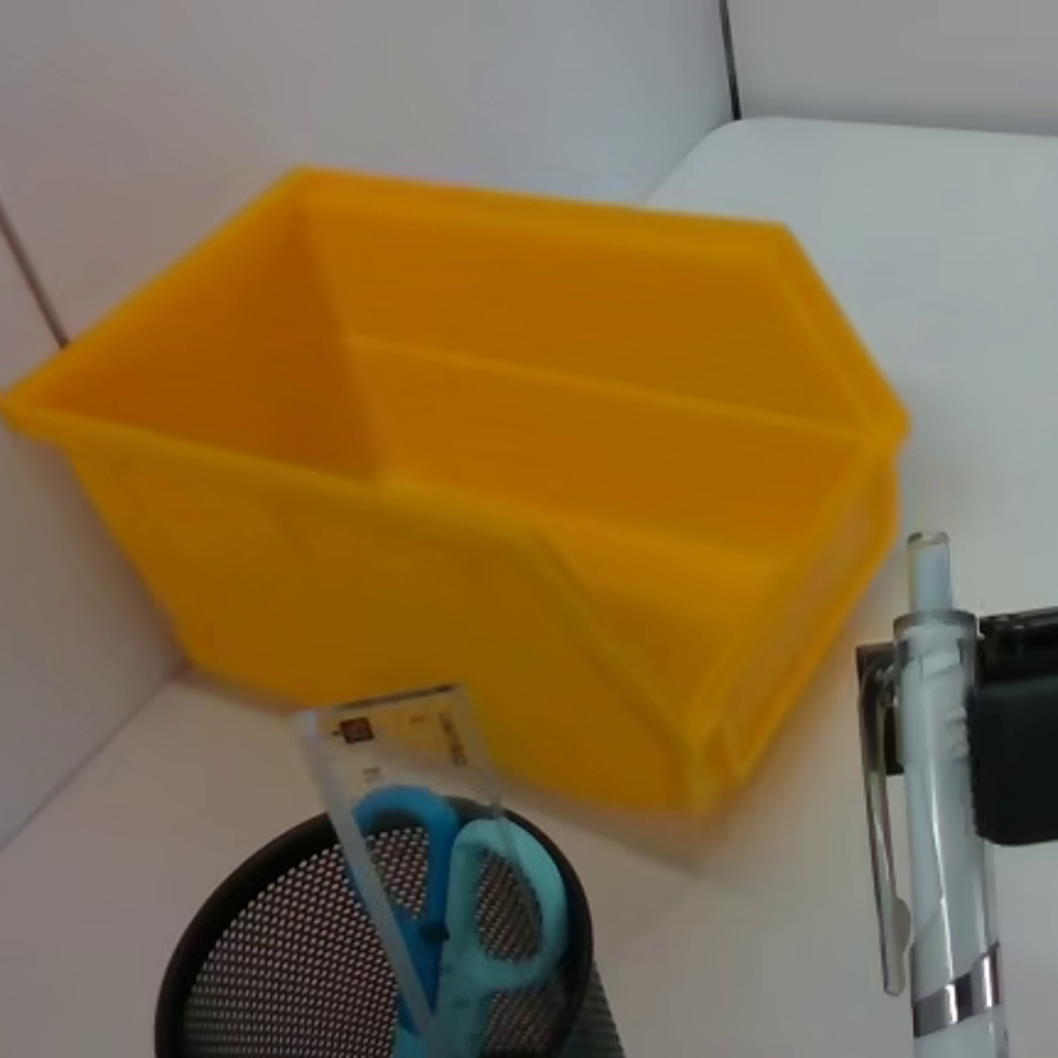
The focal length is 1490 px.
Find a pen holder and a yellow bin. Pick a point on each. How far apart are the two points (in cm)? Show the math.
Pen holder: pixel (278, 988), depth ≈ 31.4 cm
Yellow bin: pixel (551, 455), depth ≈ 51.1 cm
Difference across the image ≈ 13.9 cm
Depth difference = 51.1 - 31.4 = 19.7 cm
Straight-line distance = √(difference across the image² + depth difference²) = √(13.9² + 19.7²) = 24.1 cm
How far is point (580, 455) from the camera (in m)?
0.503
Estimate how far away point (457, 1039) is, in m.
0.299
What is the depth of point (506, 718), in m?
0.411
